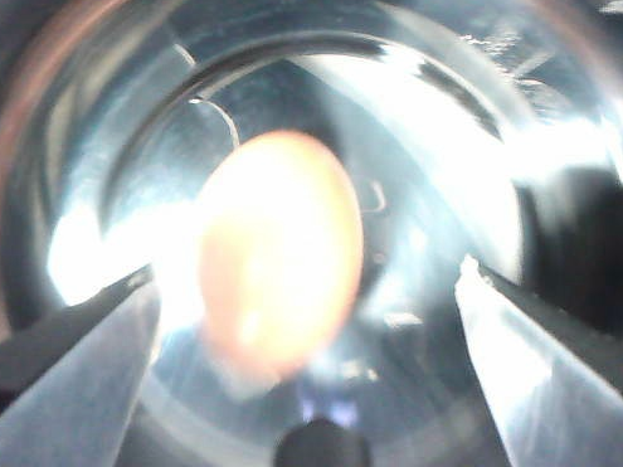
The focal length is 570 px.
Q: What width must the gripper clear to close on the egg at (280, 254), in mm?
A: Somewhere near 36 mm.
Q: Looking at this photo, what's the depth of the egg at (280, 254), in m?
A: 0.121 m or so.
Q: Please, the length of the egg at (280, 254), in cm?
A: Estimated 5.4 cm.
